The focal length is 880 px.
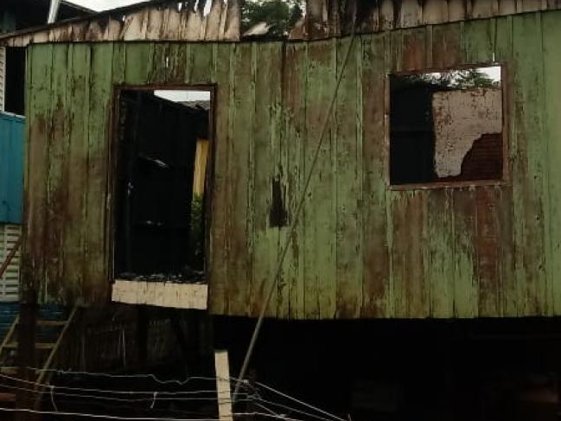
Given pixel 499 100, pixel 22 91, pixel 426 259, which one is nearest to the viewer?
pixel 426 259

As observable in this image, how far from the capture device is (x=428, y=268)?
30.8ft

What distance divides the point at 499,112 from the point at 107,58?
17.4 ft

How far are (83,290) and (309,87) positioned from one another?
3.72m

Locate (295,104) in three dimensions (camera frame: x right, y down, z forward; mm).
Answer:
(167, -1225, 10060)

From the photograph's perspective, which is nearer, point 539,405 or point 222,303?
point 222,303

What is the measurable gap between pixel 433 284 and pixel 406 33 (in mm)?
2734

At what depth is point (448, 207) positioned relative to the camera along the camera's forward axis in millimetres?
9325

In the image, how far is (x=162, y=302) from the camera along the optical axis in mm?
10391

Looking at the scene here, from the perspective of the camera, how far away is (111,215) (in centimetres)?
1080

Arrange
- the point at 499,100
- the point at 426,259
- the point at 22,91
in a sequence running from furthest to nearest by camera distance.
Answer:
the point at 22,91
the point at 499,100
the point at 426,259

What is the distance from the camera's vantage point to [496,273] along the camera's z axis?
9.13 metres

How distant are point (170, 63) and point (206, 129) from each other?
4.44 metres

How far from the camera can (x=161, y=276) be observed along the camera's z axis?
10916mm

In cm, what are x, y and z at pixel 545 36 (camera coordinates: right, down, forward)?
(273, -180, 908)

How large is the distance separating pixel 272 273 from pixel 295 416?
3882 millimetres

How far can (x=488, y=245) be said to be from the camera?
9.16m

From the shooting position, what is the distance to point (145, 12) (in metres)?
10.6

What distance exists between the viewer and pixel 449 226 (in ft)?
30.6

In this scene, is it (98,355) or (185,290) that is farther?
(98,355)

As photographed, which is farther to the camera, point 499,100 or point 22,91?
point 22,91

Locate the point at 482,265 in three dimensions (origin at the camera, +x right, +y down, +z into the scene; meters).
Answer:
(2.07, 0.56, 9.18)

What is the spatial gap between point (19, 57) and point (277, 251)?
30.5 ft
